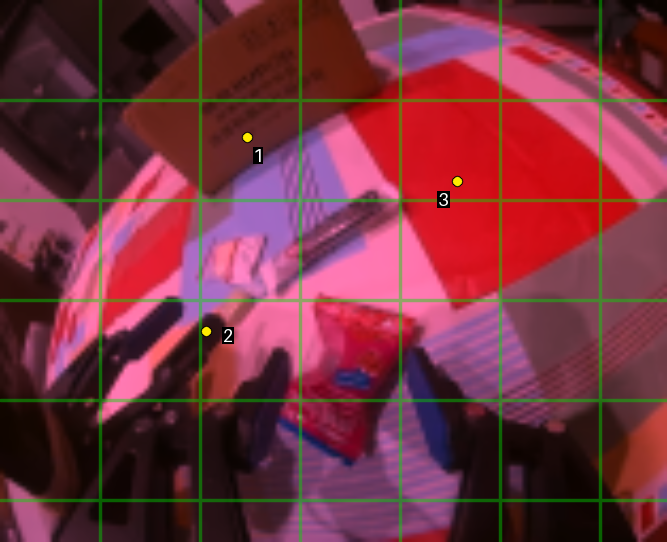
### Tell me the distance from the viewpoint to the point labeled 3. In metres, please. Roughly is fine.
roughly 0.17 meters

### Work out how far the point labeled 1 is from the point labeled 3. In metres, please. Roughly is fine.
roughly 0.21 meters

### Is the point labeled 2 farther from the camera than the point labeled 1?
no

